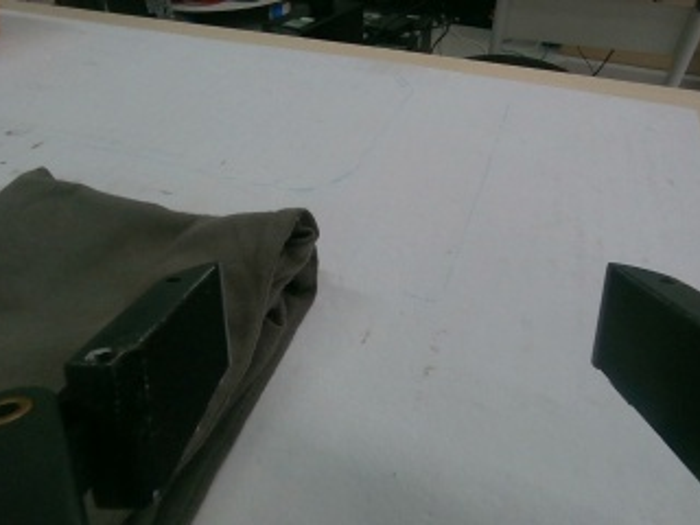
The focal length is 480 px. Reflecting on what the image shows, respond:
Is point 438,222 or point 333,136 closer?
point 438,222

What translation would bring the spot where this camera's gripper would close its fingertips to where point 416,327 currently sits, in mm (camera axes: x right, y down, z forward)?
(14, 19, 76)

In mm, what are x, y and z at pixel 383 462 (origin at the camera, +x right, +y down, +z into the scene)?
(11, 63, 149)

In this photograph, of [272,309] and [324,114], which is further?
[324,114]

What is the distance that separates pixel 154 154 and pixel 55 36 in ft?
0.944

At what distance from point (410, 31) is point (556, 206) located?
1.444 metres

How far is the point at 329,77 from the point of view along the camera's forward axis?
376 millimetres

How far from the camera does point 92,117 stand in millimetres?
334

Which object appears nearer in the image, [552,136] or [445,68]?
[552,136]

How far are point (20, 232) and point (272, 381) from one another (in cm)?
12.9

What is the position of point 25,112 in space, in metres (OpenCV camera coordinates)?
(-0.230, -0.106, 0.342)

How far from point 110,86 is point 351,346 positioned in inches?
12.39

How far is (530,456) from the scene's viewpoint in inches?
5.84

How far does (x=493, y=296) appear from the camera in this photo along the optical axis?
19.9 cm

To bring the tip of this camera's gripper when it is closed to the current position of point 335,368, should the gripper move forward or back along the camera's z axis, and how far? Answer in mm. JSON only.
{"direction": "forward", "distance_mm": 63}

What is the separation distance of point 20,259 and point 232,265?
9.2cm

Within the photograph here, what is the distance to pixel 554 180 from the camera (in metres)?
0.262

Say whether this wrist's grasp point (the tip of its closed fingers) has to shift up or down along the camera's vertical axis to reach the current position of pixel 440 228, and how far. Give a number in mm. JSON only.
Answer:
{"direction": "up", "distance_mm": 23}

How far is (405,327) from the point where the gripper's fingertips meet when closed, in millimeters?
79

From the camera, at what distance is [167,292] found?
8.6 cm

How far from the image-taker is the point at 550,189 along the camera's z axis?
0.256 meters

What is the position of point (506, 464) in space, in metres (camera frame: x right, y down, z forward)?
(0.049, 0.063, 0.147)

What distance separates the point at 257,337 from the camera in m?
0.174

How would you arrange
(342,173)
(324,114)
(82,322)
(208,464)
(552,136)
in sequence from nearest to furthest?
(208,464)
(82,322)
(342,173)
(552,136)
(324,114)

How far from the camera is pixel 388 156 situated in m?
0.284

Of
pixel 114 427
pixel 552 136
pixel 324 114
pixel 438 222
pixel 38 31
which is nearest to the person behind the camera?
pixel 114 427

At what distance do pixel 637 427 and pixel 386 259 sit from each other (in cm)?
11.6
